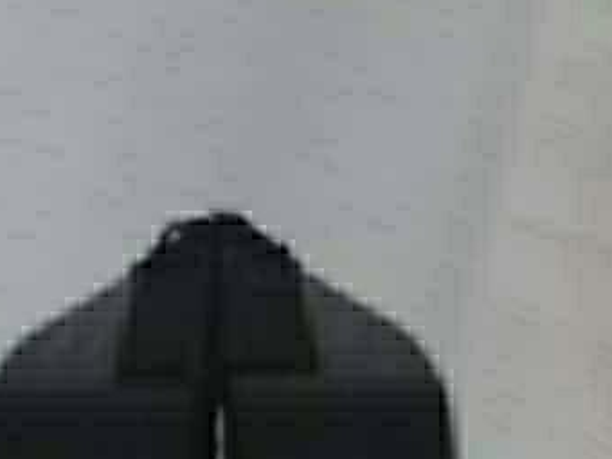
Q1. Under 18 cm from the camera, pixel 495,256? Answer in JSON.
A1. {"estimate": false}

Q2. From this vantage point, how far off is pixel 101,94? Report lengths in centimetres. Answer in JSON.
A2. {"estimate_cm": 43.3}

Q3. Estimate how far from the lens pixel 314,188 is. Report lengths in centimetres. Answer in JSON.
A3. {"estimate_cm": 42.6}

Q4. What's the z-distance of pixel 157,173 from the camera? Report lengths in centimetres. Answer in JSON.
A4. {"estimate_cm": 42.8}

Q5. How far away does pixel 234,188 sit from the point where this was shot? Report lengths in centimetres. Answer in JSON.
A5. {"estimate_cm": 42.6}

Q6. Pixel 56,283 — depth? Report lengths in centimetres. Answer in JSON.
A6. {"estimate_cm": 42.1}

